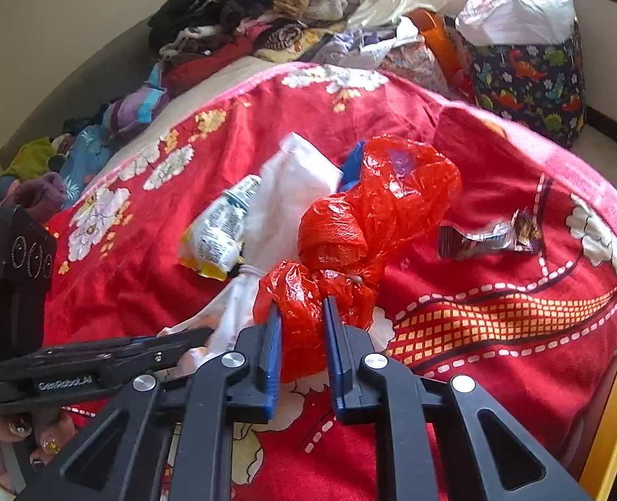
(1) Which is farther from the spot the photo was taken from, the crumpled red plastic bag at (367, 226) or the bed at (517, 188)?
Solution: the bed
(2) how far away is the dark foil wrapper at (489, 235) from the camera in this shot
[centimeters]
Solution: 15.6 cm
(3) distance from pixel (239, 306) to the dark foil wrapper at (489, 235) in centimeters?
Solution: 15.5 cm
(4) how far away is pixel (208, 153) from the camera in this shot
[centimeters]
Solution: 41.0 cm
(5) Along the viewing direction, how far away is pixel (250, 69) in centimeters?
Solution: 92.6 cm
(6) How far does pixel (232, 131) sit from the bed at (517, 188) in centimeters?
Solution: 36.4 cm
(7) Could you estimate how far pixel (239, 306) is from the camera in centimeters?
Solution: 14.8 cm
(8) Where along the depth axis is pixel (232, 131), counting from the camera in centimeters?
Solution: 38.3 cm
